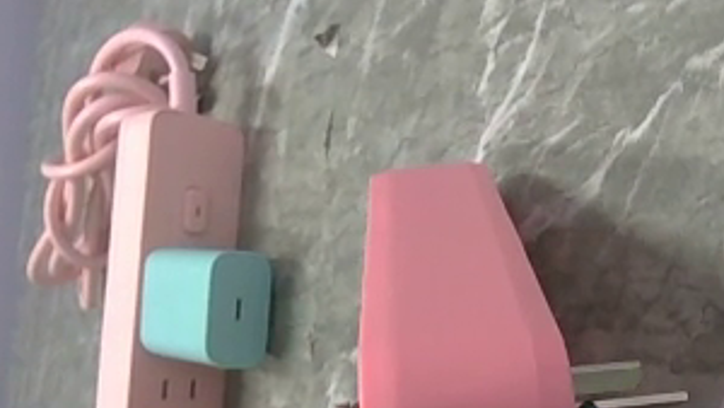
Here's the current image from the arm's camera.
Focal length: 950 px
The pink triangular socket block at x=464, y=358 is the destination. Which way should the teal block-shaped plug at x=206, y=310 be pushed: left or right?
Right.
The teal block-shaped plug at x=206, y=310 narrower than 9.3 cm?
Yes.
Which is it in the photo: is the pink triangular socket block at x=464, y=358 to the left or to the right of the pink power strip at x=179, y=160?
Right.
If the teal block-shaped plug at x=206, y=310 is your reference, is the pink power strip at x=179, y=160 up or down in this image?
Up.
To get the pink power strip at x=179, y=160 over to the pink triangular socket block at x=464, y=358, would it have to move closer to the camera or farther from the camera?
Closer.
